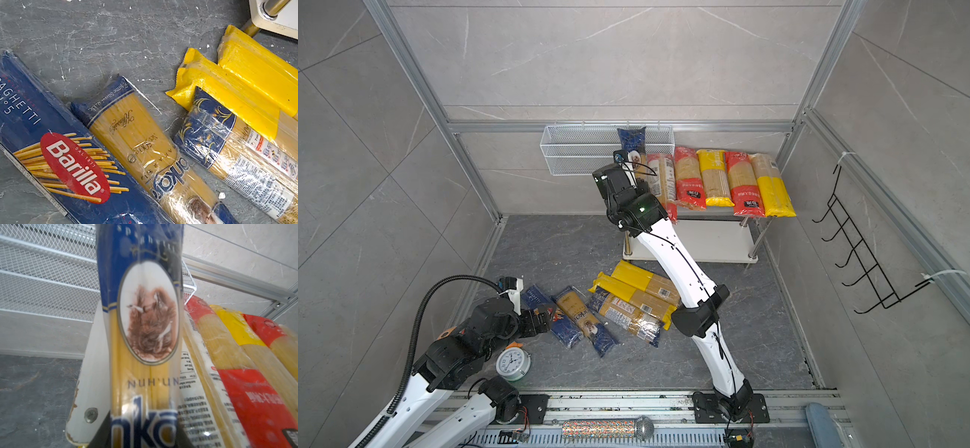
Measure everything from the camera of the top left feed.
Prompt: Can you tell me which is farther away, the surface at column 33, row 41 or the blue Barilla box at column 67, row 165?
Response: the surface at column 33, row 41

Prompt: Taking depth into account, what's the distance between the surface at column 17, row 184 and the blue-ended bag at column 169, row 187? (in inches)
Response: 6 in

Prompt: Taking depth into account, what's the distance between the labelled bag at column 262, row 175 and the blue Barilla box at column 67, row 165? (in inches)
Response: 9 in

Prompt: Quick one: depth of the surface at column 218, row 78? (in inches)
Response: 14 in

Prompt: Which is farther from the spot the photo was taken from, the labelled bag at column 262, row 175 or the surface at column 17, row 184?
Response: the labelled bag at column 262, row 175

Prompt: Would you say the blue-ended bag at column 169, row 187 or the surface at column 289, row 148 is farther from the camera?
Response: the surface at column 289, row 148

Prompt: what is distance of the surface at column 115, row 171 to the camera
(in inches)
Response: 10 in

